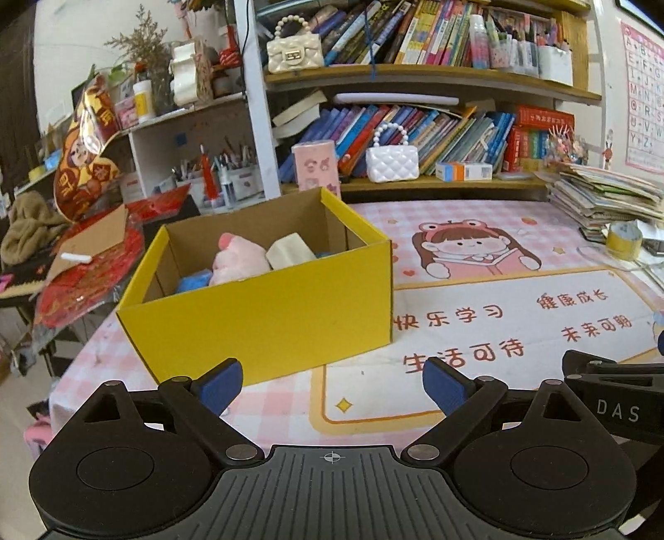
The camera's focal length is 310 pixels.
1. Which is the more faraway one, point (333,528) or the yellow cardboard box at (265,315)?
the yellow cardboard box at (265,315)
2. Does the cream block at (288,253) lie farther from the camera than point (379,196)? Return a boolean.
false
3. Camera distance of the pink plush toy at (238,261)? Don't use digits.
thirteen inches
